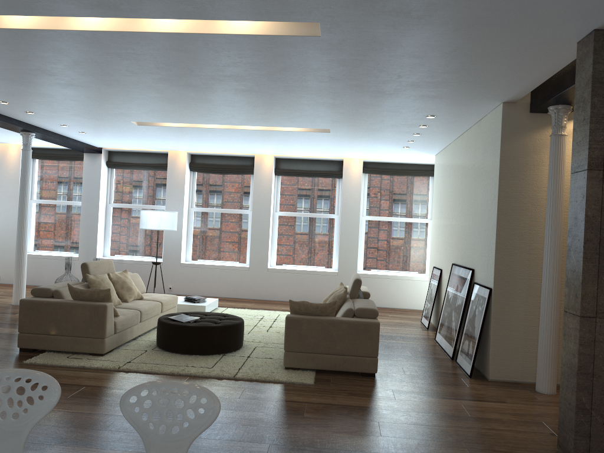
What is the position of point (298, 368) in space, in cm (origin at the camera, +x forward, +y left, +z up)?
(556, 4, -152)

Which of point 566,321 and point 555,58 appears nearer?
point 566,321

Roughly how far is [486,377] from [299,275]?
18.1 feet

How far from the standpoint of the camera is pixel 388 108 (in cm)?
620

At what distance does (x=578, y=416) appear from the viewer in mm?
3574

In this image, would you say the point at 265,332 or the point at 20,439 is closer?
the point at 20,439

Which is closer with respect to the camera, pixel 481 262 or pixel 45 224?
pixel 481 262

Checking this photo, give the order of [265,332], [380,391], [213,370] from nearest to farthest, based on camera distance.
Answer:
[380,391]
[213,370]
[265,332]

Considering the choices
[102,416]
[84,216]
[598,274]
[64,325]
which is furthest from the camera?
[84,216]

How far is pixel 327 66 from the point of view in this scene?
15.4 ft

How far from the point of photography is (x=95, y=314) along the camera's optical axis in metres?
5.70

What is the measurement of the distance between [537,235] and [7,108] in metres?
7.08

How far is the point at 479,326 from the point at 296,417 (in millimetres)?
2559

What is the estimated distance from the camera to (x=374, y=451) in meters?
3.64

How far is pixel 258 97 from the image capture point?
5.96 meters

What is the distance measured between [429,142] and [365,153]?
1682 millimetres

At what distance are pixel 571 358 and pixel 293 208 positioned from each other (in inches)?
311

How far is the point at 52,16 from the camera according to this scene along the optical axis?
4149mm

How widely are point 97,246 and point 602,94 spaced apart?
32.8 ft

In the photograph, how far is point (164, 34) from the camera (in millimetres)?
4120

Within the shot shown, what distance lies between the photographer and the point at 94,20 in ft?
13.5

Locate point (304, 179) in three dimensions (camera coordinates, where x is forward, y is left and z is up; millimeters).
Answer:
(11165, -44, 1014)

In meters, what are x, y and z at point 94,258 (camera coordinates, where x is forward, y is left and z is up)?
(10.45, 4.14, -0.64)
